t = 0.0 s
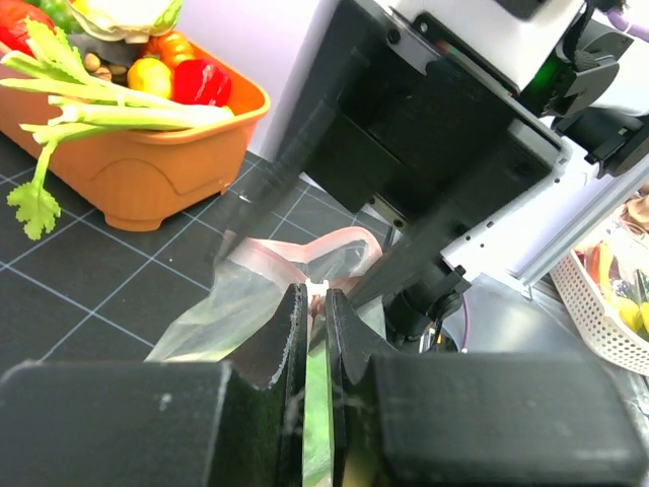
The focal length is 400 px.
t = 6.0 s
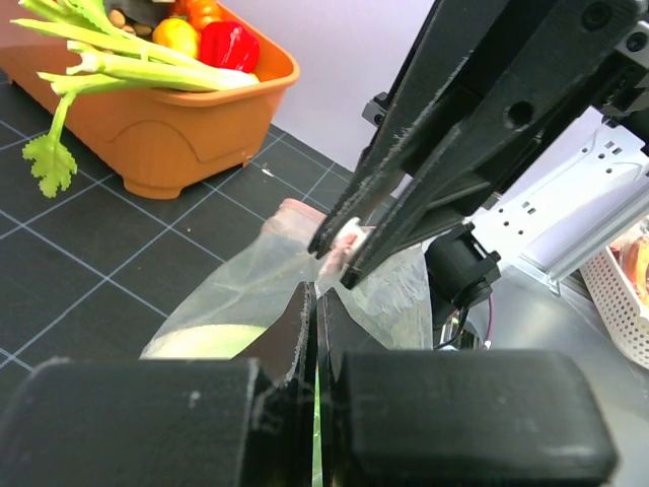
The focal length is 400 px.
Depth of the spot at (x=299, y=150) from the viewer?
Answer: 73.7 cm
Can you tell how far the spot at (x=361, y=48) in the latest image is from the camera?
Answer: 66.5 cm
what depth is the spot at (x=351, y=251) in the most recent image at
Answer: 14.2 cm
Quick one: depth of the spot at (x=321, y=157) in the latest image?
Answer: 75.3 cm
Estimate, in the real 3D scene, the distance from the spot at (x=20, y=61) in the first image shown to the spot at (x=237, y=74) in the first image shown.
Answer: 33.3 cm
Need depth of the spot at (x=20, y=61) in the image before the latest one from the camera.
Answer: 32.0 cm
